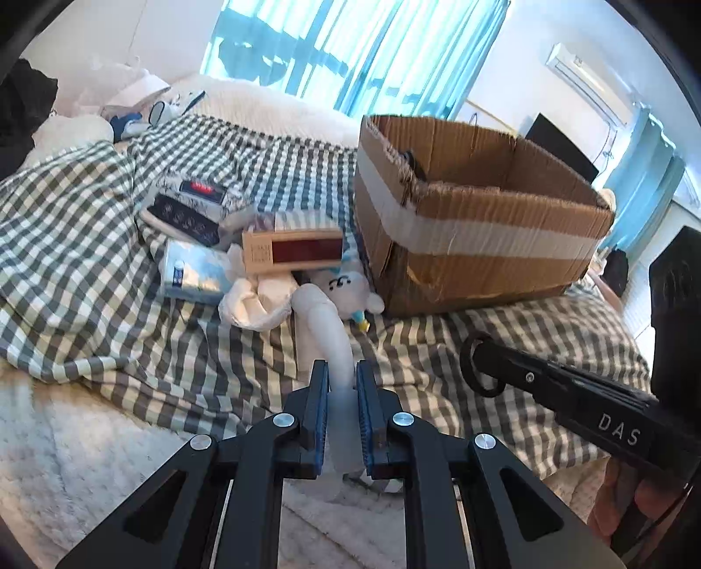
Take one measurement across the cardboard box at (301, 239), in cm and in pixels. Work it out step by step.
True span ~ 7.3 cm
Edges: (242, 245), (342, 236)
Apparent span = sqrt((342 - 242)**2 + (245 - 236)**2) = 100 px
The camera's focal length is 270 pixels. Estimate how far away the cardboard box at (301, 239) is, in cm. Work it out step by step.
Depth = focal length * true span / apparent span = 270 * 7.3 / 100 = 19.7 cm
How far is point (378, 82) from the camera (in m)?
1.70
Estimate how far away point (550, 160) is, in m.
0.25
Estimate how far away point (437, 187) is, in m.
0.15
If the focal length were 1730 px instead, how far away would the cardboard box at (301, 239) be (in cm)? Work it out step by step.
Depth = focal length * true span / apparent span = 1730 * 7.3 / 100 = 126.3 cm
